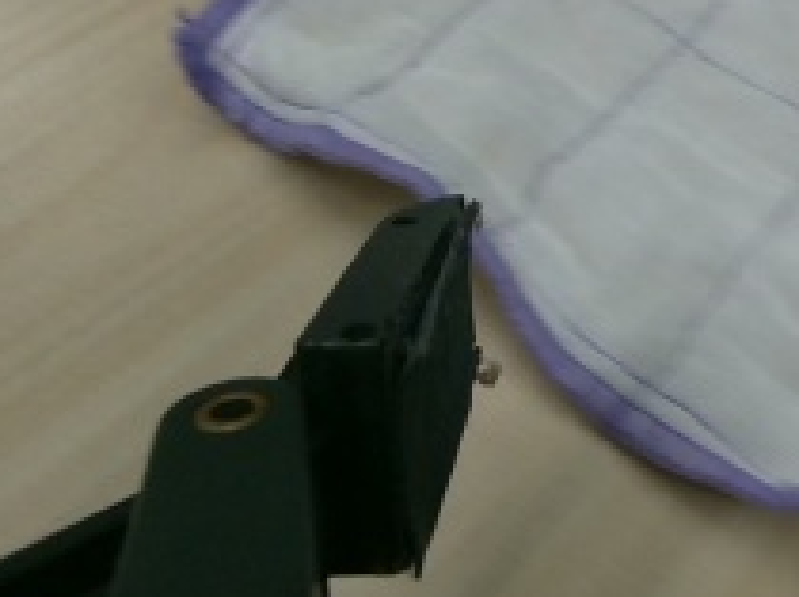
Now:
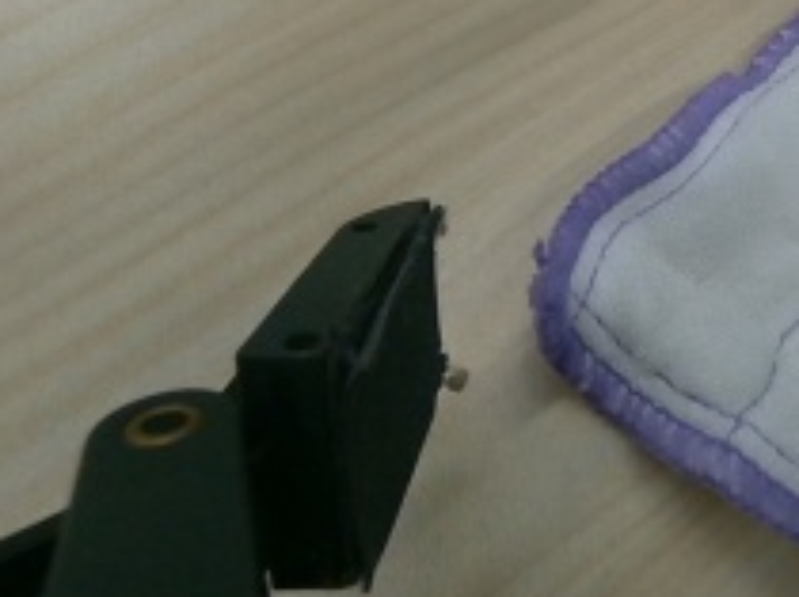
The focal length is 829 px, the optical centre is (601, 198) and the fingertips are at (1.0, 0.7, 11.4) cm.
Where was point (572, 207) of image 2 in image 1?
out of view
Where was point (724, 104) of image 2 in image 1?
out of view
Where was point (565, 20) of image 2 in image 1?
out of view
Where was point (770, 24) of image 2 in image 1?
out of view
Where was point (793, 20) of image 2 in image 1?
out of view
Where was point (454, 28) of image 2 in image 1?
out of view
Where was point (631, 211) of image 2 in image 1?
[270, 1]
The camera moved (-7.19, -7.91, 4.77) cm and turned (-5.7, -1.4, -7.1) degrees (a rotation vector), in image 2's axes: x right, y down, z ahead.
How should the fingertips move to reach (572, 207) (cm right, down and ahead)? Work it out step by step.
Match in image 1: out of view, so can't triangulate
Estimated depth ≈ 14.0 cm
Right of the camera = (x − centre x) × depth / focal length = (572 − 601) × 14.0 / 829 = -0.5 cm
Down from the camera = (y − centre y) × depth / focal length = (207 − 198) × 14.0 / 829 = 0.2 cm
Offset = (right, down, depth) − fingertips = (-0.5, 0.2, 14.0) − (1.0, 0.7, 11.4) = (-1.5, -0.5, 2.6) cm
Is that point where the fingertips would close? no
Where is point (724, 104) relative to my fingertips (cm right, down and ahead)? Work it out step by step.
Match in image 1: out of view, so can't triangulate
Estimated depth ≈ 16.4 cm
Right of the camera = (x − centre x) × depth / focal length = (724 − 601) × 16.4 / 829 = 2.4 cm
Down from the camera = (y − centre y) × depth / focal length = (104 − 198) × 16.4 / 829 = -1.9 cm
Offset = (right, down, depth) − fingertips = (2.4, -1.9, 16.4) − (1.0, 0.7, 11.4) = (1.4, -2.6, 5.0) cm
Is that point where the fingertips would close? no
